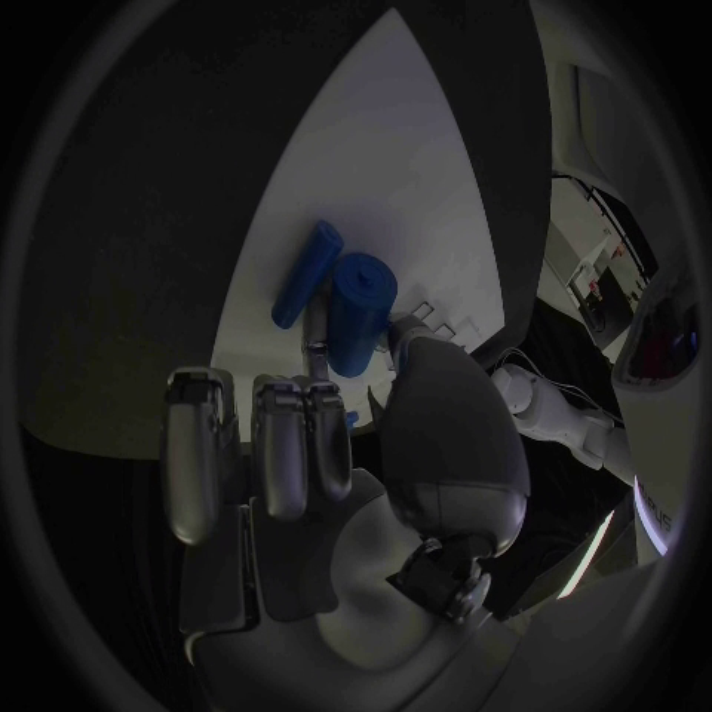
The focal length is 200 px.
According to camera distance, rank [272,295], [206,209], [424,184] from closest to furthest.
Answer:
[206,209], [424,184], [272,295]

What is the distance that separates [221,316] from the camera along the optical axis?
10.2 cm

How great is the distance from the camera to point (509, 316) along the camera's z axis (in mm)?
291

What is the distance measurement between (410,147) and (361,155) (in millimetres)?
24

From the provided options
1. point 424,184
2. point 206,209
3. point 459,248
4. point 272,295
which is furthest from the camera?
point 459,248

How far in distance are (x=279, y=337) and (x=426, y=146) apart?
4.92 inches

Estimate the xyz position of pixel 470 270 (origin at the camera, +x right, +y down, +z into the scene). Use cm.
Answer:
(10.6, -6.0, 15.2)

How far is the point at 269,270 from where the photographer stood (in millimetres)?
93

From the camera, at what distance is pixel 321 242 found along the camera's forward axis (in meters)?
0.083

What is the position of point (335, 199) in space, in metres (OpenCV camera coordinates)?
(-0.007, -0.056, 0.079)

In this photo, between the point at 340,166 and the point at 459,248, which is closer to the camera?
the point at 340,166

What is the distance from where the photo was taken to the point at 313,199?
0.075 meters

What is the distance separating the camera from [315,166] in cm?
6.5

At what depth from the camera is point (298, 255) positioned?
0.308 ft

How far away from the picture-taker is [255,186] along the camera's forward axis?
0.207ft

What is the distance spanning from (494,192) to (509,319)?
0.944 ft

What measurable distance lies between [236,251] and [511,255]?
0.236 metres

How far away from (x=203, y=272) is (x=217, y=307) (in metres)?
0.022

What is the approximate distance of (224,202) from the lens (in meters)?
0.062

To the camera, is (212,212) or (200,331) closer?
(212,212)

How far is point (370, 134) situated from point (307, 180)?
0.098ft

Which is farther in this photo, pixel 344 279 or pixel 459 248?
pixel 459 248

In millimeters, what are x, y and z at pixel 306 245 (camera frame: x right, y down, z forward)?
(-21, -42, 88)
